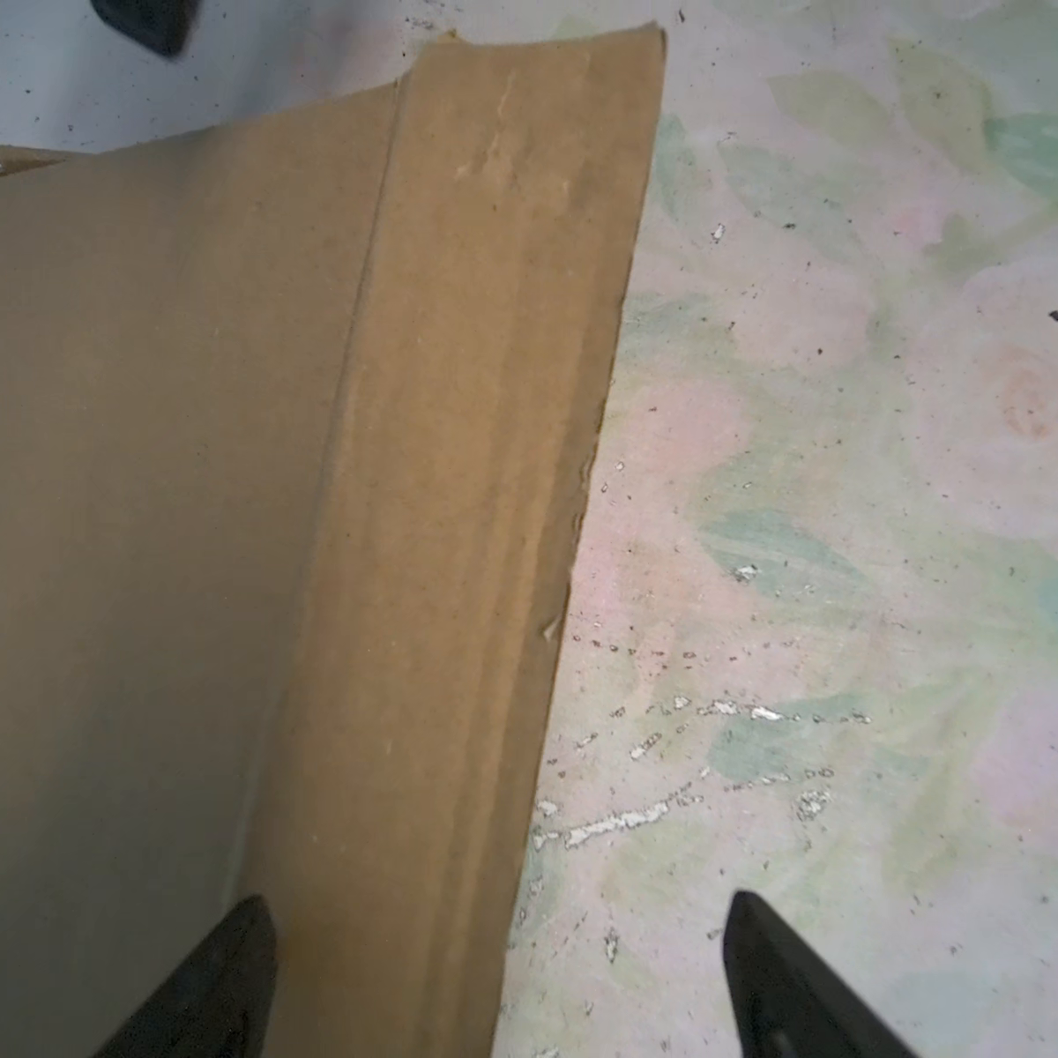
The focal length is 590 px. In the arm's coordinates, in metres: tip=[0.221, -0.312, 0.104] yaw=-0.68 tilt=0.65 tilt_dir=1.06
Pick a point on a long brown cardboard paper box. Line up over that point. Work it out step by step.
Long brown cardboard paper box: pixel (212, 575)
Spot straight below the gripper: (485, 922)
Gap right in the picture ~ -0.059 m
Gap up in the picture ~ 0.057 m
Picture right, in the arm's axes = (cos(yaw), sin(yaw)) = (cos(-0.68), sin(-0.68)) = (0.778, -0.629)
Picture up, in the arm's axes = (-sin(yaw), cos(yaw)) = (0.629, 0.778)
Move = gap right * picture right + gap up * picture up = -0.059 * (0.778, -0.629) + 0.057 * (0.629, 0.778) = (-0.010, 0.081) m
Goal = tip + move = (0.221, -0.312) + (-0.010, 0.081) = (0.211, -0.231) m
Length of the move = sqrt((-0.010)**2 + 0.081**2) = 0.082 m
Already lined up (within 0.02 m)? 0.082 >= 0.02, so no
